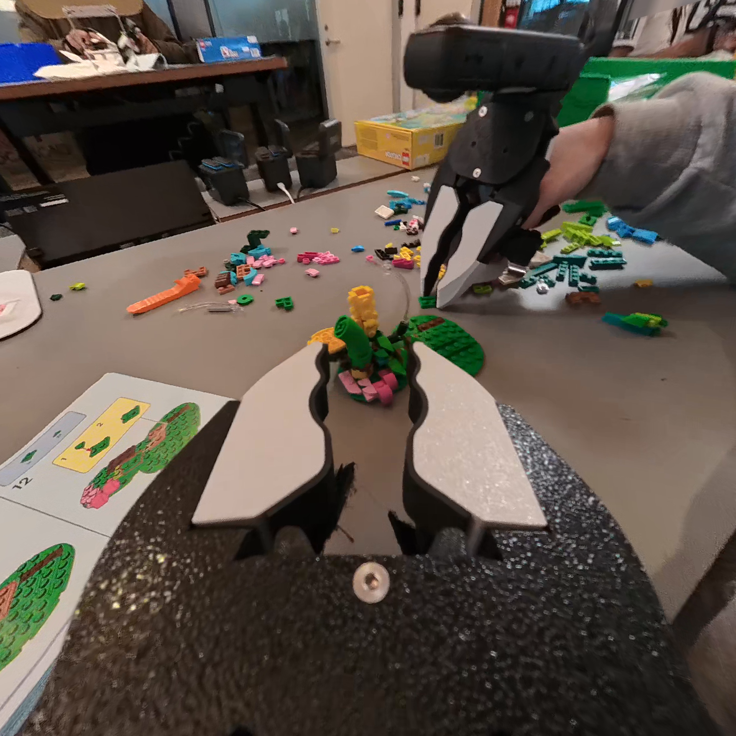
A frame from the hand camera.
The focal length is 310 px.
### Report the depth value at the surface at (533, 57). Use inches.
The camera is 7.0 in from the surface at (533, 57).

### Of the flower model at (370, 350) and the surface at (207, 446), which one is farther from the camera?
The flower model at (370, 350) is the more distant one.

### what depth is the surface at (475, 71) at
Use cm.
16.7 cm, roughly.

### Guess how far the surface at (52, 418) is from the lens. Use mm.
Around 221 mm.

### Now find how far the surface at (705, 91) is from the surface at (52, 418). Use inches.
About 19.9 in, straight-line.

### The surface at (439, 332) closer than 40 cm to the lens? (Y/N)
Y

